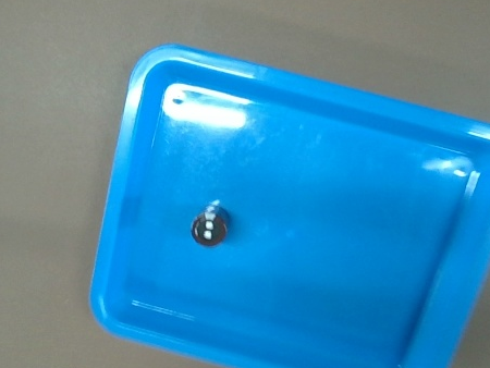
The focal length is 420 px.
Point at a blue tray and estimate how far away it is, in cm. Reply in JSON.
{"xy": [362, 206], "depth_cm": 38.3}
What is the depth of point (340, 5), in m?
0.350
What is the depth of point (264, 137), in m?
0.376
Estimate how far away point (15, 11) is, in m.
0.368
